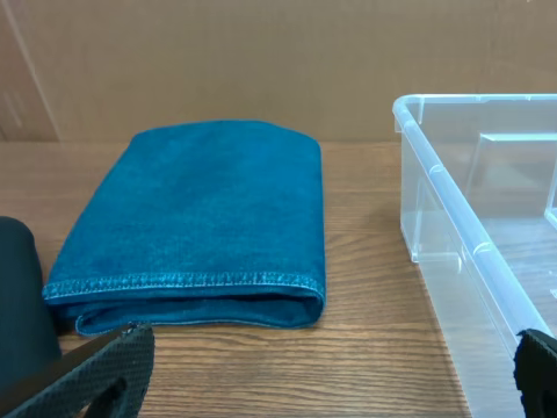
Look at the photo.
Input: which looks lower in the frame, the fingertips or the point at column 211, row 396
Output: the point at column 211, row 396
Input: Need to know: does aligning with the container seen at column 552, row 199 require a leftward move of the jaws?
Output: no
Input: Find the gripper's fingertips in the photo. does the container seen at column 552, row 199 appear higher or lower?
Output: higher
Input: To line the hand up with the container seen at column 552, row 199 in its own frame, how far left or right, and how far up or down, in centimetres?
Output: 24.5 centimeters right, 10.1 centimeters down
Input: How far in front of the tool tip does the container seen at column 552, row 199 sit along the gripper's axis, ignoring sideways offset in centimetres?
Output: around 31.2 centimeters
